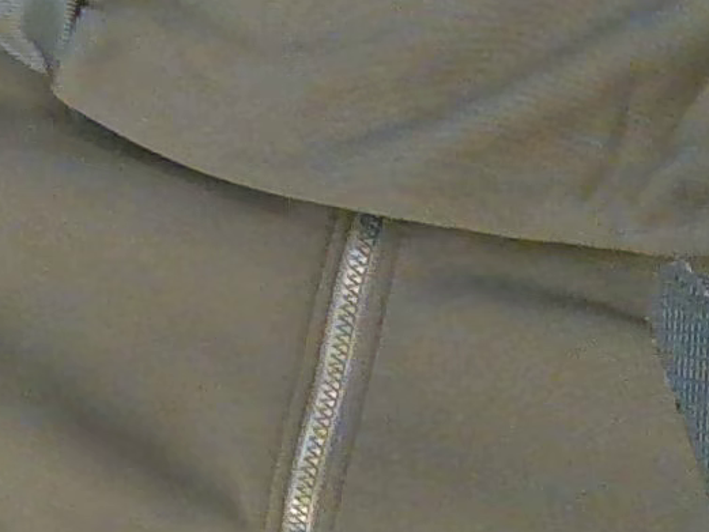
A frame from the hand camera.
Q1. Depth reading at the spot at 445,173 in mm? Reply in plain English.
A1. The depth is 287 millimetres.

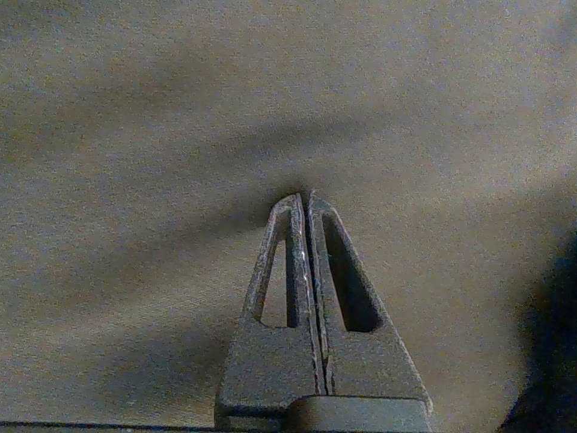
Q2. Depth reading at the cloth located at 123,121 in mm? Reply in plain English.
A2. The depth is 110 millimetres.

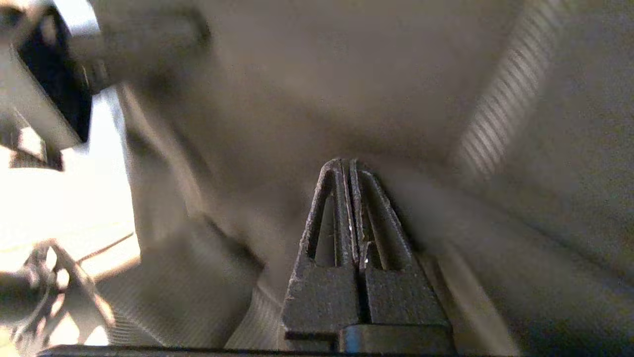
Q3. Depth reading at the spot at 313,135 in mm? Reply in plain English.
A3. The depth is 158 millimetres.

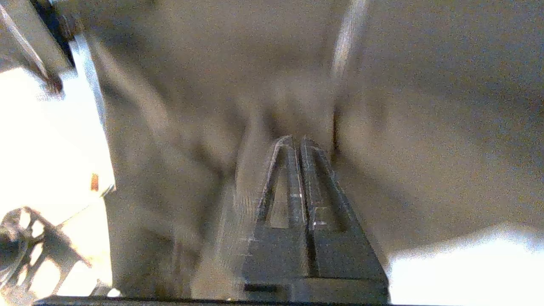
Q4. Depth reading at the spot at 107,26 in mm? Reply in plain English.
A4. The depth is 260 millimetres.

